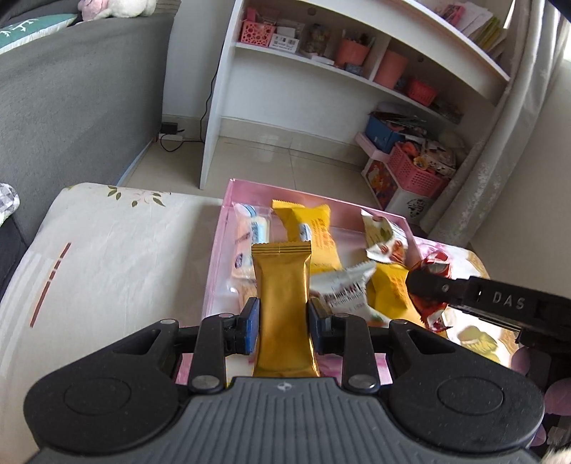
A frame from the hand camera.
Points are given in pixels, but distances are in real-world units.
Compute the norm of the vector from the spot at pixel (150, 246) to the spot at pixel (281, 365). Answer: 21.0 cm.
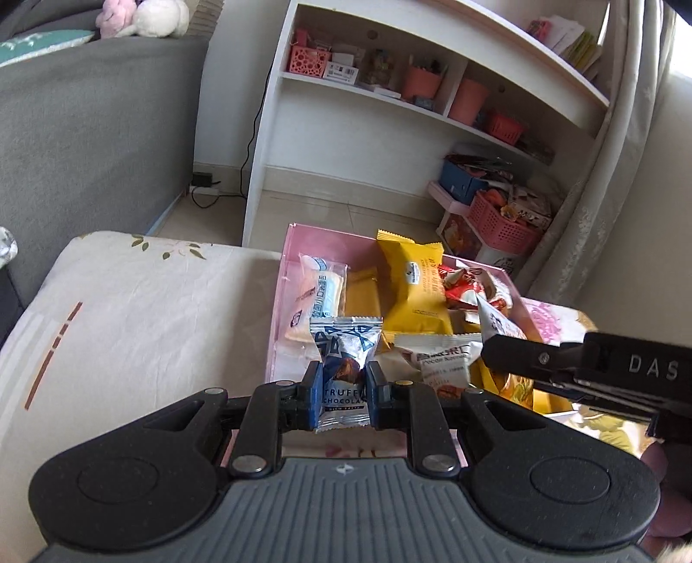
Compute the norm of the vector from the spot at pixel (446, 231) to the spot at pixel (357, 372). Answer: 112.0 cm.
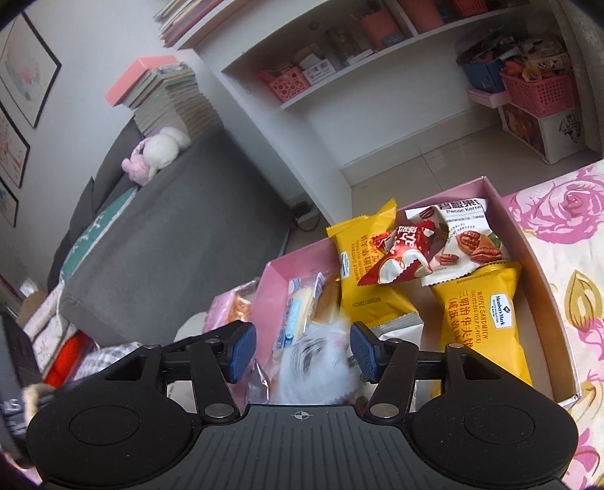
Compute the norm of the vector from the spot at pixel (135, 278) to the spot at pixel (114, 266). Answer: 5.3 cm.
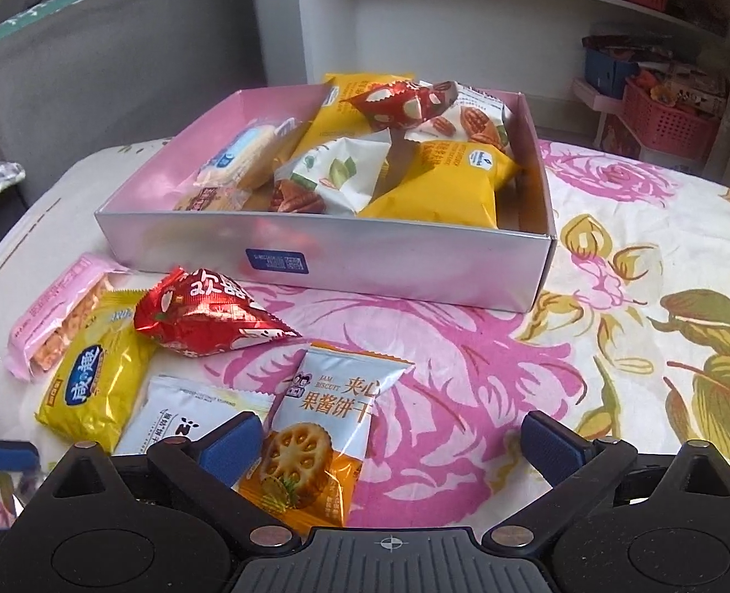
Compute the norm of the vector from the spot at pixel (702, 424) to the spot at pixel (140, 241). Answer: 30.7 cm.
